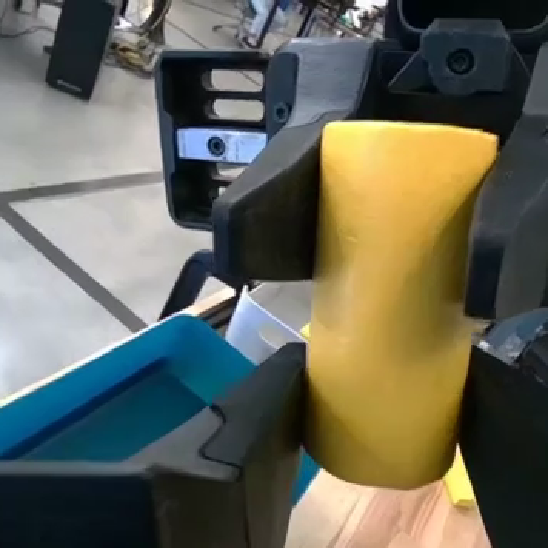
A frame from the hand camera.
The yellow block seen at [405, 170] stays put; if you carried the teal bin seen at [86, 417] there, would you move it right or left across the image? right
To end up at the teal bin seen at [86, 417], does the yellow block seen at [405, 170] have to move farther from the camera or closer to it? farther
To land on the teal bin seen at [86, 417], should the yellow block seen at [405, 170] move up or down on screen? down
